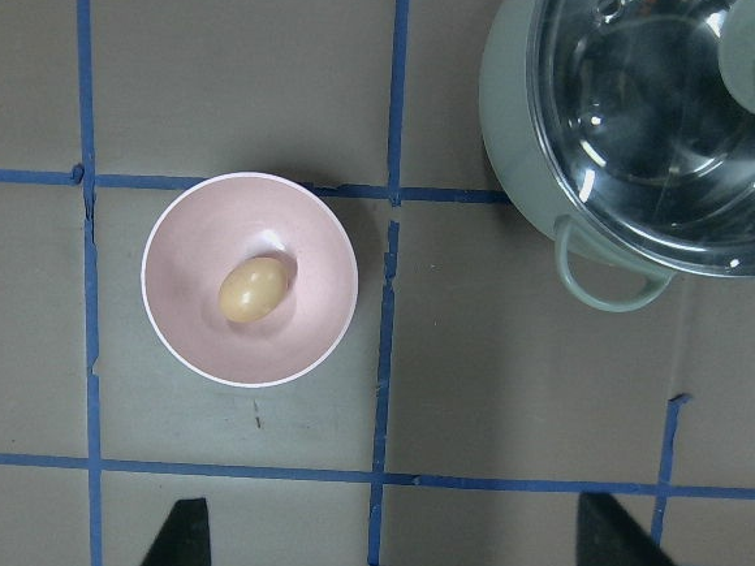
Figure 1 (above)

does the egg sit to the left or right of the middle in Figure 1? Left.
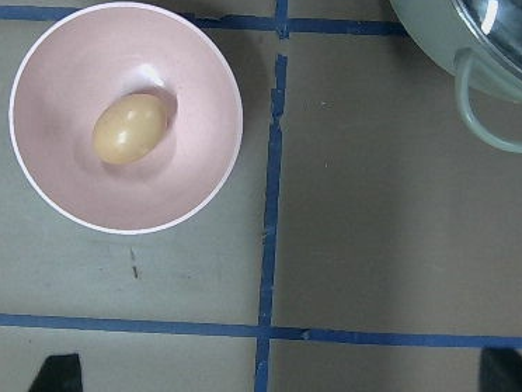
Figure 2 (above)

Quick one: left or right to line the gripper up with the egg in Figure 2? Left.
